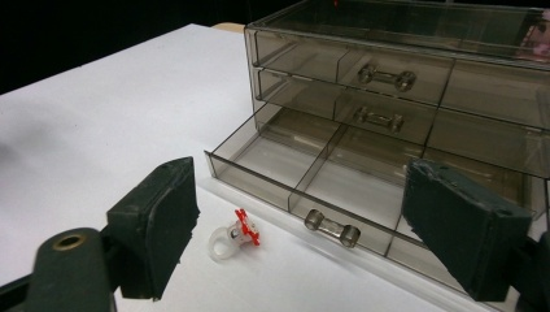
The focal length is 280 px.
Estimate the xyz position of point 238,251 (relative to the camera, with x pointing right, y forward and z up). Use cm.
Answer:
(-2.5, 19.3, -6.5)

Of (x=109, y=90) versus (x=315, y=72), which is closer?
(x=315, y=72)

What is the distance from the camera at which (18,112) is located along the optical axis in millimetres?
353

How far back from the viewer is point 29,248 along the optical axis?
20.3 centimetres

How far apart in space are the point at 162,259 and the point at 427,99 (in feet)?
0.593

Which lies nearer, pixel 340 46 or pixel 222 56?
pixel 340 46

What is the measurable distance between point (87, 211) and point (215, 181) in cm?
10.5

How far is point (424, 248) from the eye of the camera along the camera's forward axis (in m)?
0.154

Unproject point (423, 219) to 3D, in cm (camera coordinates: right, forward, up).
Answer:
(4.6, 8.6, -1.9)

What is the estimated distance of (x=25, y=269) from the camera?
0.625 ft

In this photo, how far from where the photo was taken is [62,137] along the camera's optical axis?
307 millimetres

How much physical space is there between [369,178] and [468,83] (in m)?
0.098

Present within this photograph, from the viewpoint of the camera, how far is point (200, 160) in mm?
266

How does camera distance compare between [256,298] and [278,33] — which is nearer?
[256,298]

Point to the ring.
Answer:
(235, 235)

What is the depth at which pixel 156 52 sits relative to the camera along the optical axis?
483mm

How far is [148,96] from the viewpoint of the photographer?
1.199ft

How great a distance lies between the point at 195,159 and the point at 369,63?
172 mm
